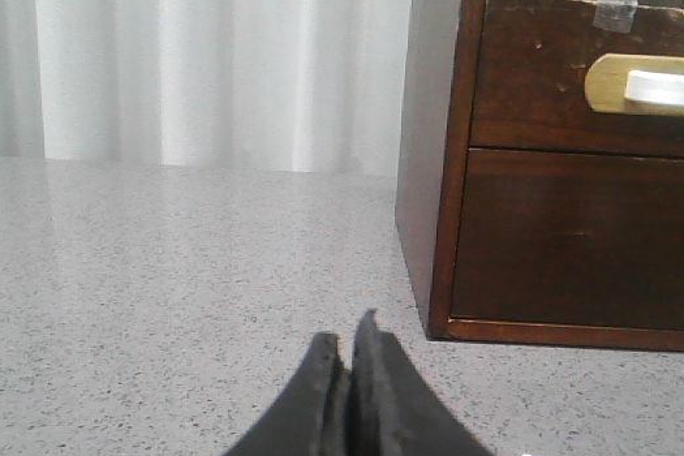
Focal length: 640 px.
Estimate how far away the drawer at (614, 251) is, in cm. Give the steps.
True span: about 9.9 cm
Opposite edges: (611, 326), (620, 157)
Span in pixels = sqrt((620 - 611)^2 + (326 - 157)^2) = 169 px
Depth = focal length * true span / span in pixels = 640 * 9.9 / 169 = 37.5 cm
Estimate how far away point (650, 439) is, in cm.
29.6
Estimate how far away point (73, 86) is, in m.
0.746
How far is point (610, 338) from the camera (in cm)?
37.4
